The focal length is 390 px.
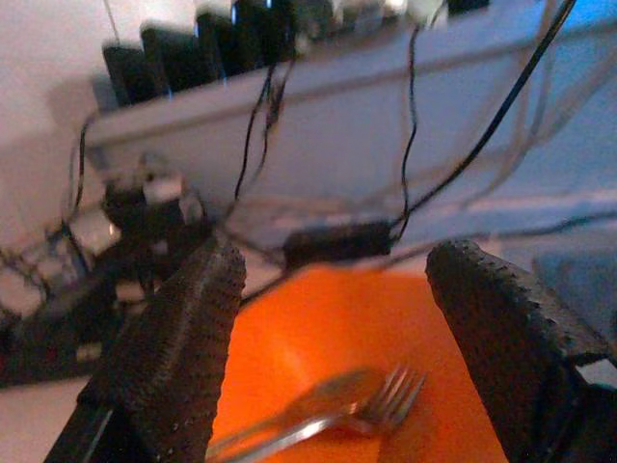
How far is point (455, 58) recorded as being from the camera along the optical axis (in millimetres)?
388

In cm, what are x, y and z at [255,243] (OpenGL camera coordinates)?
(-7.9, -1.4, -56.1)

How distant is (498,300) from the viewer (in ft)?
0.24

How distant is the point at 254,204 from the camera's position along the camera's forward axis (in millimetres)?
557

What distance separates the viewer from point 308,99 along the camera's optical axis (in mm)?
464

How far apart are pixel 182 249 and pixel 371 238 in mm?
248

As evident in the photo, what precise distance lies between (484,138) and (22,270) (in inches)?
23.22

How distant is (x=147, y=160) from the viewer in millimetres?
610

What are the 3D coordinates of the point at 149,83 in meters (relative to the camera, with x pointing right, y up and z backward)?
(-0.248, 0.232, -0.597)

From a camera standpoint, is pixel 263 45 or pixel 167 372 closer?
pixel 167 372

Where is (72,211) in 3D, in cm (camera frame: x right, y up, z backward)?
(-37.3, 3.5, -60.7)

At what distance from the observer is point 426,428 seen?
212mm

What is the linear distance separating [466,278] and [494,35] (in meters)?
0.37

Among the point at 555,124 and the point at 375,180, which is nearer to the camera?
the point at 555,124

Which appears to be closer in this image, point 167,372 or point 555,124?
point 167,372

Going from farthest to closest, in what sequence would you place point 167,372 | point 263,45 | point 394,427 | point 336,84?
point 263,45 → point 336,84 → point 394,427 → point 167,372

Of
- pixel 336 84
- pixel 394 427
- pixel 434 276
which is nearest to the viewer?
pixel 434 276

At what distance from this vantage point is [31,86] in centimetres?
57.0

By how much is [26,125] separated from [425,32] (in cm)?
55.5

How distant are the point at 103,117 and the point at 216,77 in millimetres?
188

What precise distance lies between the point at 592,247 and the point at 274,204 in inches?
14.58

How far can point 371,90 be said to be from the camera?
0.43 meters

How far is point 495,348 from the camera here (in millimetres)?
74
